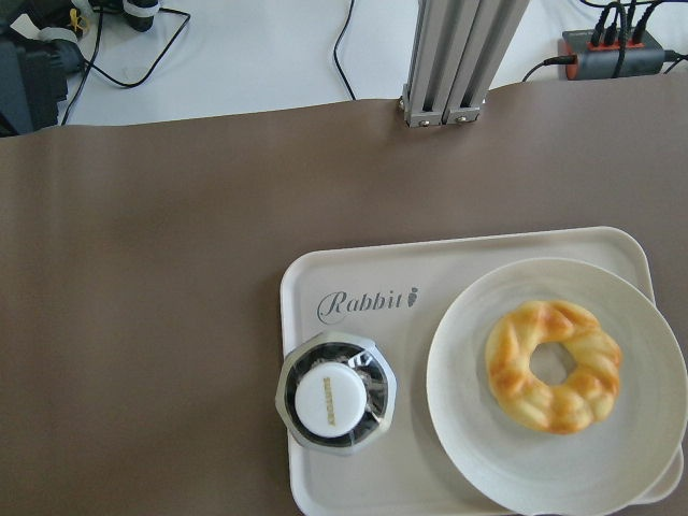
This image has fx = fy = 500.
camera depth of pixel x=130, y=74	594 millimetres
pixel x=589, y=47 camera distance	539 millimetres
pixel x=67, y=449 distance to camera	418 millimetres
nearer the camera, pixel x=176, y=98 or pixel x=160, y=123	pixel x=160, y=123
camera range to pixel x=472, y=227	432 millimetres
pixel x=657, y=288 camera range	417 millimetres
